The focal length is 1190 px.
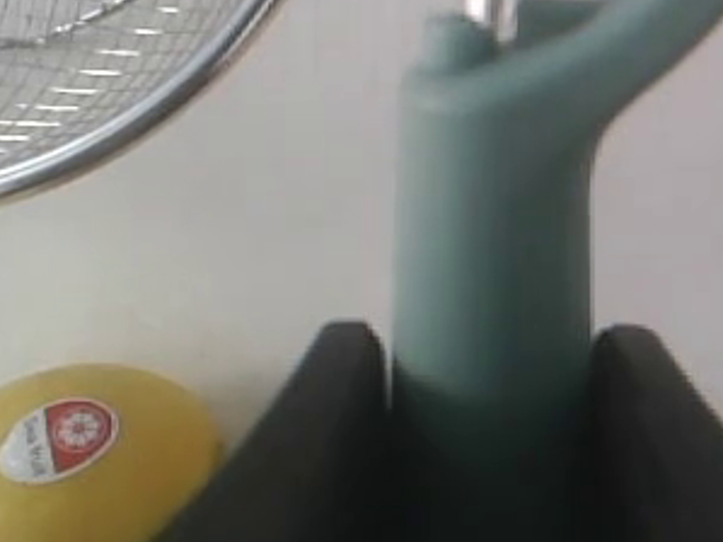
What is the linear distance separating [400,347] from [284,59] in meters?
0.183

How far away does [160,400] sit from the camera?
0.867ft

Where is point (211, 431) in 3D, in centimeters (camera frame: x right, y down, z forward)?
(-3.2, 3.5, 27.2)

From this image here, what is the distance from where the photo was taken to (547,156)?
10.4 centimetres

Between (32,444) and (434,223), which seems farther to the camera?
(32,444)

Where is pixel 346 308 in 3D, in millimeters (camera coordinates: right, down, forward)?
(-3, 9, 287)

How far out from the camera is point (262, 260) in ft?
0.954

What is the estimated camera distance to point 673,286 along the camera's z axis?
26.8cm

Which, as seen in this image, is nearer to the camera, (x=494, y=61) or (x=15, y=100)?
(x=494, y=61)

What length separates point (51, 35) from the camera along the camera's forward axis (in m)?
0.297

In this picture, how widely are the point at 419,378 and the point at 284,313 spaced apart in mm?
179

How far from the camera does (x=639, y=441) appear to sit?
0.095 meters

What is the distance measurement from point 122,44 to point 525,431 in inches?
8.19

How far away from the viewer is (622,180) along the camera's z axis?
0.270m

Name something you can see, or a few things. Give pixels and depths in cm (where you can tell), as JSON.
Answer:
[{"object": "yellow lemon", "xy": [64, 494], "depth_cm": 24.5}, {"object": "wire basket", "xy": [71, 160]}, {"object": "peeler", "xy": [492, 245], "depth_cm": 10.6}]

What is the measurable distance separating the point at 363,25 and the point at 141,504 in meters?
0.118

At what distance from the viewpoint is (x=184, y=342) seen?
296 mm

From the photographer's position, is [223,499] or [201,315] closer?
[223,499]
